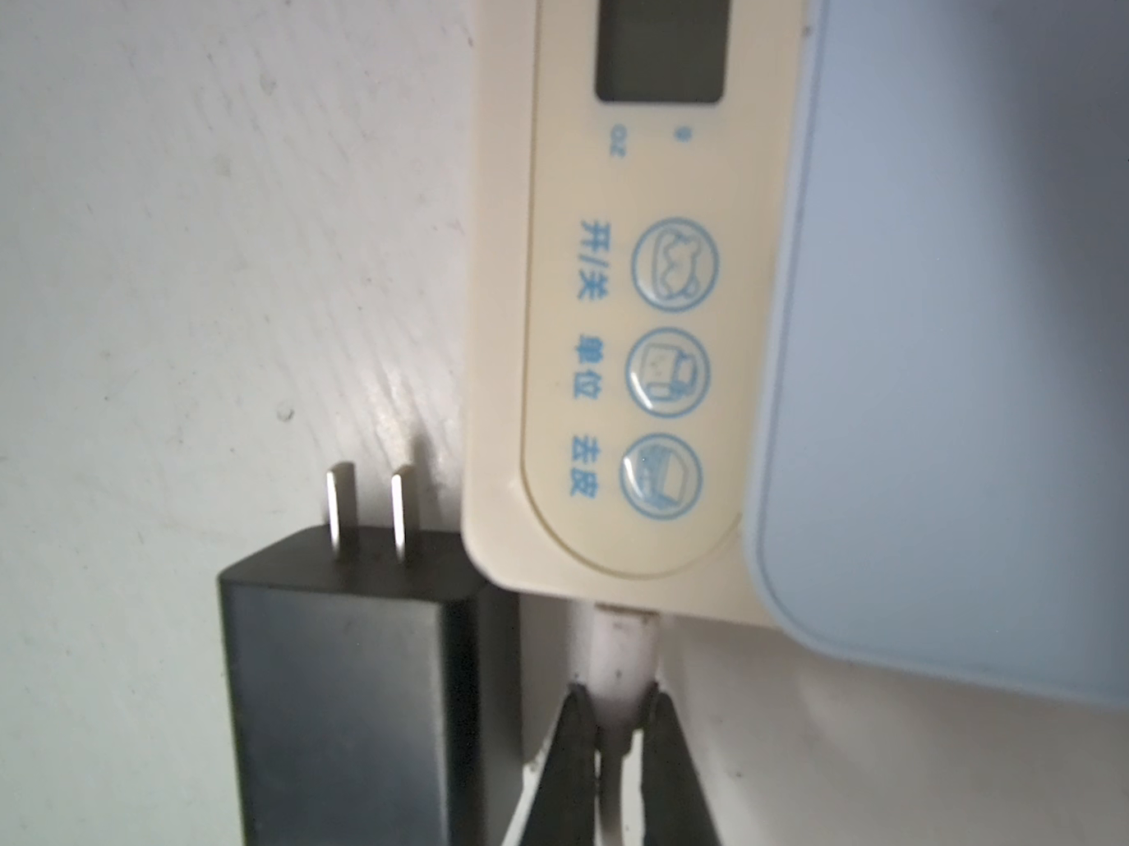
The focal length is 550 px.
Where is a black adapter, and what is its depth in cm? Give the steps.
Position in the image: (368, 713)
Edges: (228, 682), (521, 677)
Span in pixels = sqrt((521 - 228)^2 + (682 - 677)^2) = 293 px
Real span ≈ 5.1 cm
Distance = focal length * real span / span in pixels = 550 * 5.1 / 293 = 9.6 cm
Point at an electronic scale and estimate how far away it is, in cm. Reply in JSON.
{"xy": [933, 305], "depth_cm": 6.5}
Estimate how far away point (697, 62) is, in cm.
6.9
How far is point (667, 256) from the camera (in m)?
0.072
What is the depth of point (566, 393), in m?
0.077
